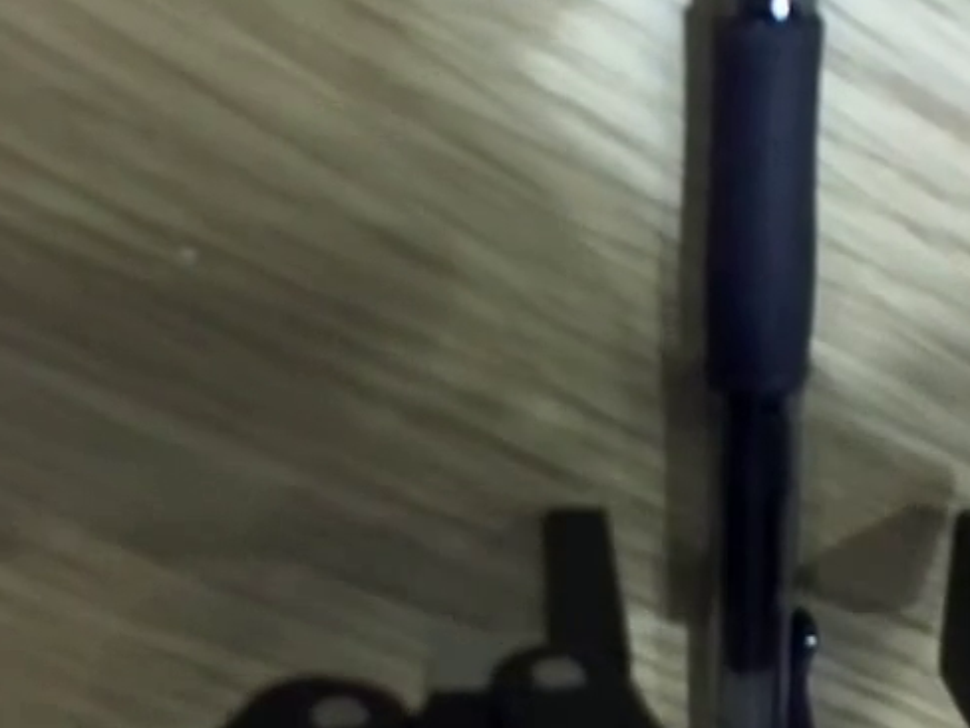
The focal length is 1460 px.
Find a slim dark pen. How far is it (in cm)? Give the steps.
Pixel: (764, 126)
Opposite edges: (705, 347), (809, 348)
Apparent size = √((809 - 705)² + (348 - 347)²) = 104 px
Actual size ≈ 1.1 cm
Distance = focal length · actual size / apparent size = 1460 · 1.1 / 104 = 15.4 cm
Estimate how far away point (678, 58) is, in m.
0.145
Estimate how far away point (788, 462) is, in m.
0.161
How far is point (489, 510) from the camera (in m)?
0.168
